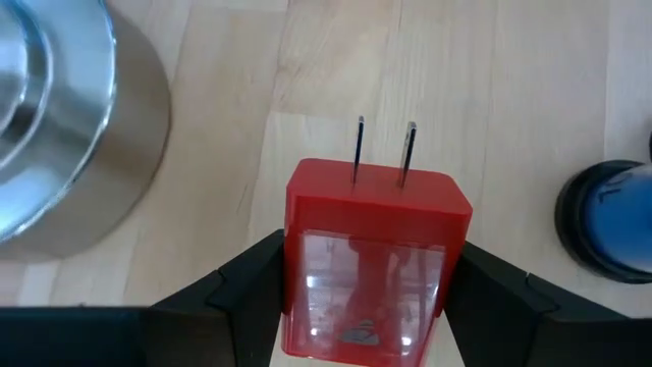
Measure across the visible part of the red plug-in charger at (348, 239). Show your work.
True span ≈ 4.5 cm
Edge pixels: (285, 233), (460, 251)
Span in the image = √((460 − 285)² + (251 − 233)²) = 176 px
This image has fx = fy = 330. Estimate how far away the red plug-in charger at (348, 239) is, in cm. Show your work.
Depth = focal length × true span / span in the image = 330 × 4.5 / 176 = 8.4 cm
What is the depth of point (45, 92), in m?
0.111
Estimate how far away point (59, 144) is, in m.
0.111
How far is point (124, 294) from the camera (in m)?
0.136
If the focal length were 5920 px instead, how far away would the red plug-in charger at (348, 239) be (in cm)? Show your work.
Depth = focal length × true span / span in the image = 5920 × 4.5 / 176 = 151.4 cm
